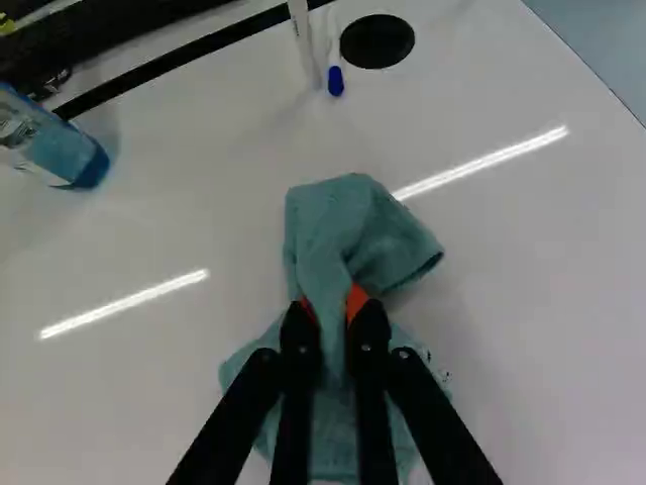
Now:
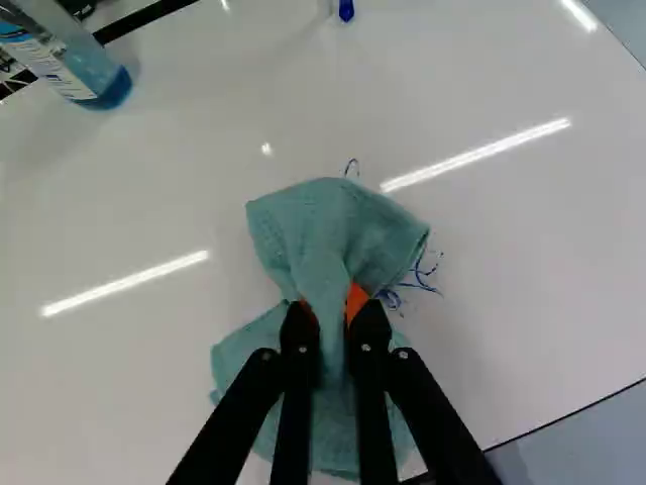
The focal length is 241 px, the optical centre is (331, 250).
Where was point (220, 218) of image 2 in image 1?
[205, 323]
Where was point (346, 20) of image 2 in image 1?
[337, 94]
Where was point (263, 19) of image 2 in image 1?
[249, 89]
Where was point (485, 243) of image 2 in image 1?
[496, 357]
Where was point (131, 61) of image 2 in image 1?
[108, 137]
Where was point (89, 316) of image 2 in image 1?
[69, 432]
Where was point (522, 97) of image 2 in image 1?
[529, 181]
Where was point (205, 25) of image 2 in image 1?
[187, 95]
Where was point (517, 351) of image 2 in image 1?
out of view
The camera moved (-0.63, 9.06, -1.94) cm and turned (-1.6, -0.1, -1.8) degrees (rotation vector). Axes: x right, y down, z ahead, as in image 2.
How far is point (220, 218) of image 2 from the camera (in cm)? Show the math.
In image 1: (205, 323)
Lens distortion: small
With the camera's turn undone = (205, 323) rotated by (1.6, 0.1, 1.8) degrees = (204, 312)
Disparity in y = 312 - 218 = 94 px
Pixels from centre = 312 - 250 = 62 px
Depth = (focal length * move down - pixels from centre * move ahead) / disparity = (241 * 9.06 - 62 * (-1.94)) / 94 = (2183.46 - (-120.28)) / 94 = 2303.74 / 94 = 24.5 cm
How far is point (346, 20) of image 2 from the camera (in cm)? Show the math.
In image 1: (337, 94)
Lens distortion: small
With the camera's turn undone = (337, 94) rotated by (1.6, 0.1, 1.8) degrees = (343, 85)
Disparity in y = 85 - 20 = 65 px
Pixels from centre = 85 - 250 = -165 px
Depth = (focal length * move down - pixels from centre * move ahead) / disparity = (241 * 9.06 - (-165) * (-1.94)) / 65 = (2183.46 - 320.1) / 65 = 1863.36 / 65 = 28.7 cm
